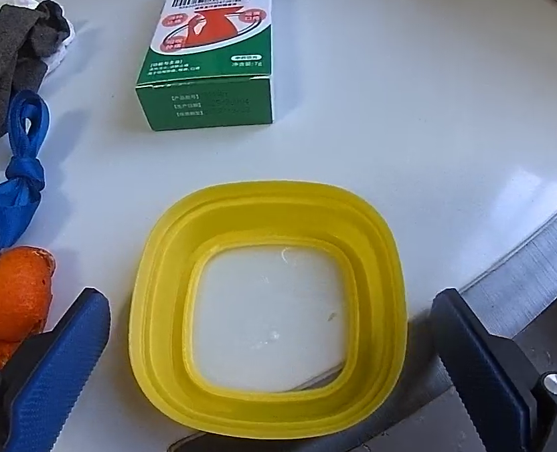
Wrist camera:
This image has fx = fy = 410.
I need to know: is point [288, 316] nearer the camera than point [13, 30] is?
Yep
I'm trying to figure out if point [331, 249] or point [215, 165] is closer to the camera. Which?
Point [331, 249]
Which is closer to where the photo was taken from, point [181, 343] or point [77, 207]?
Point [181, 343]
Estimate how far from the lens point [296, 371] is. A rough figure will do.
0.11 m
